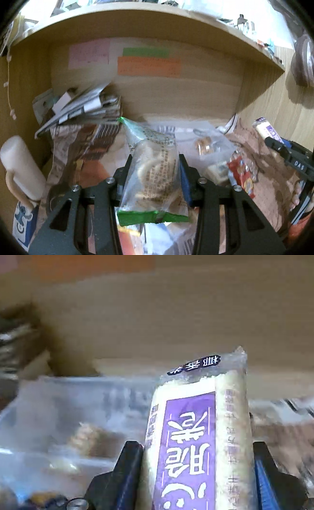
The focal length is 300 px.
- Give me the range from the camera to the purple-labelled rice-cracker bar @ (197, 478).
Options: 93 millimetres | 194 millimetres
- 93 millimetres
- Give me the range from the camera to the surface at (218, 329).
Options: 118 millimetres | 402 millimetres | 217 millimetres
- 402 millimetres
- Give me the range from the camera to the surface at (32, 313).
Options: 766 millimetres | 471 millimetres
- 471 millimetres
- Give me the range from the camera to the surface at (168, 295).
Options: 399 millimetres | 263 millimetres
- 399 millimetres
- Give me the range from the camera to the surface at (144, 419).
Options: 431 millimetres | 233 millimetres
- 431 millimetres
